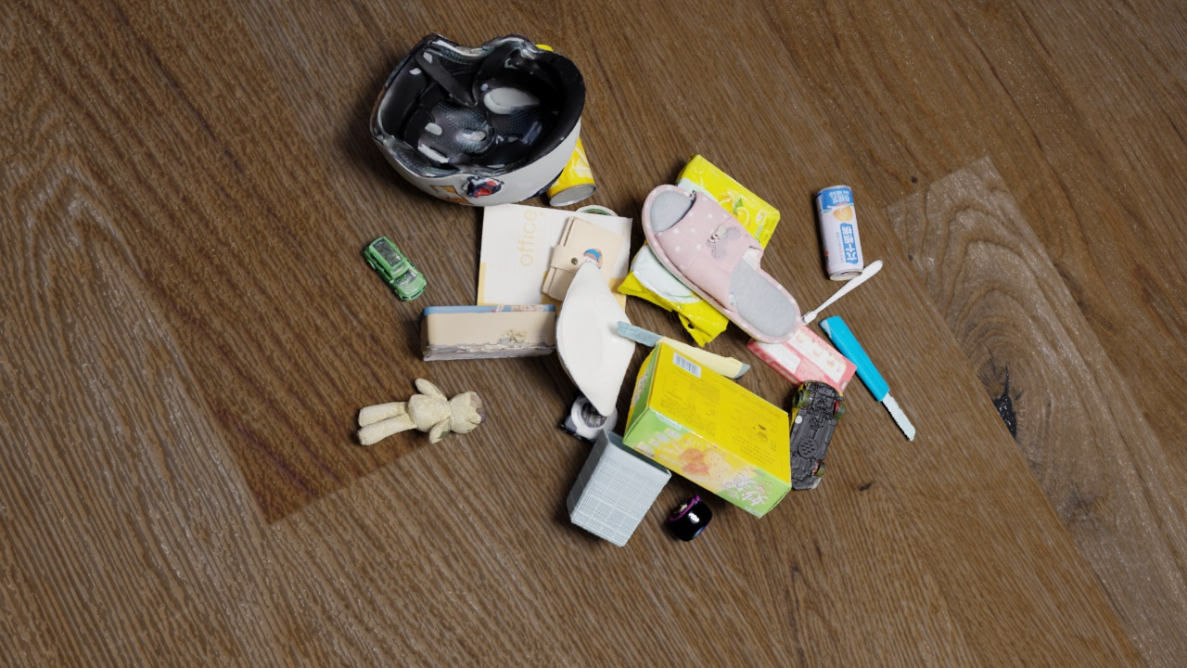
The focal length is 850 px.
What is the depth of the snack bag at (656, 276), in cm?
119.8
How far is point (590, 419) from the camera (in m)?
1.101
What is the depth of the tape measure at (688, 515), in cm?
111.0
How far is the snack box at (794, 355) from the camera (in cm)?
122.8
